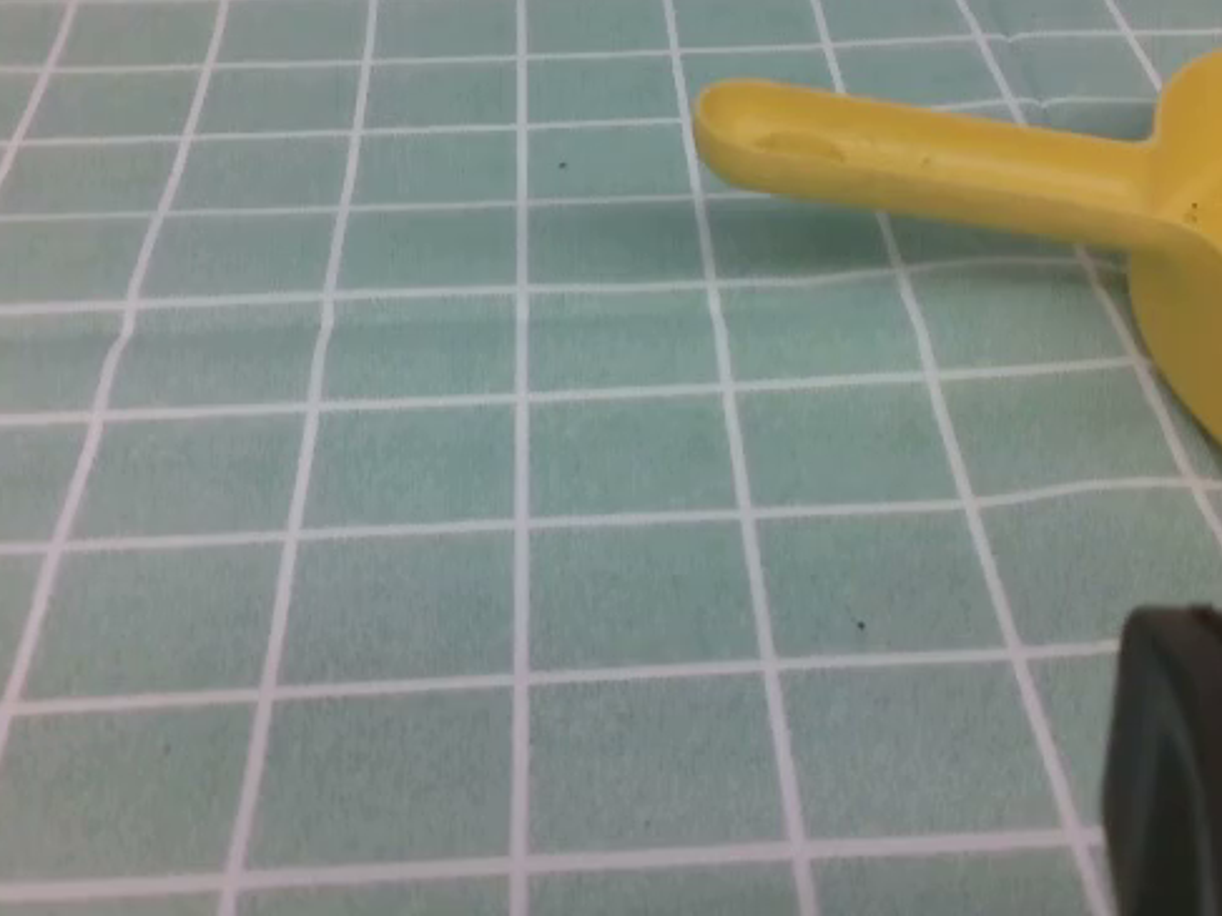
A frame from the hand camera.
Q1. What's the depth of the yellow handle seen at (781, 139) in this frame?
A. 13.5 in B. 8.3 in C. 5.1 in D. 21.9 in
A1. A.

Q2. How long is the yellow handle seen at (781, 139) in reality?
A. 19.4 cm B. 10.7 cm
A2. B.

